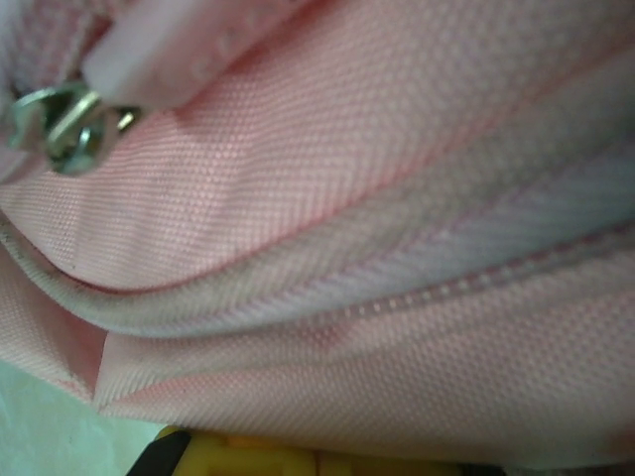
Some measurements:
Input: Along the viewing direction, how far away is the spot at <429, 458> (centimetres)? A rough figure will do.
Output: 6 cm
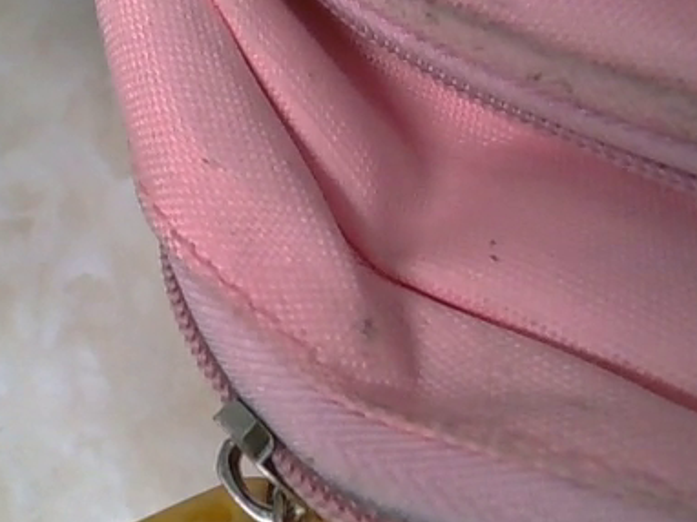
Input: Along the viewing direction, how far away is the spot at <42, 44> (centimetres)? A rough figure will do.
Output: 19 cm
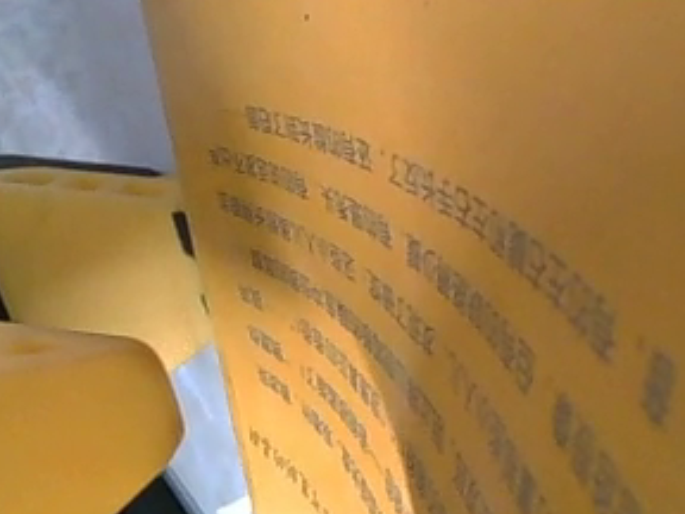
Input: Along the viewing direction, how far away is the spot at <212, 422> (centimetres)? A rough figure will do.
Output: 24 cm
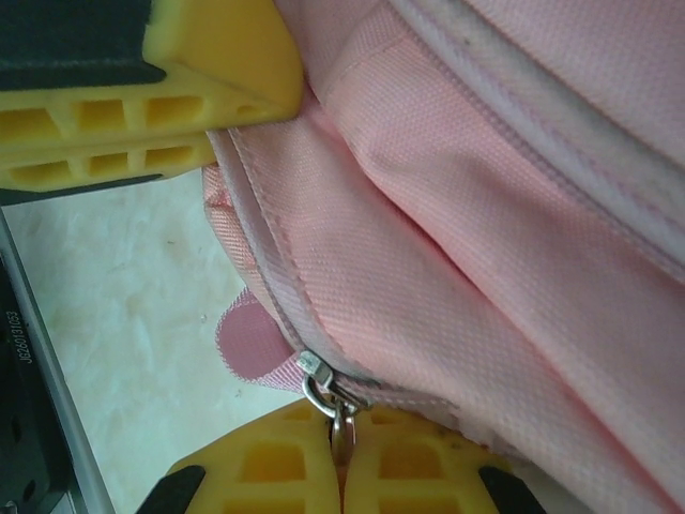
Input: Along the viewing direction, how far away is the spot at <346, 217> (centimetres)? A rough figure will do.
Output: 7 cm
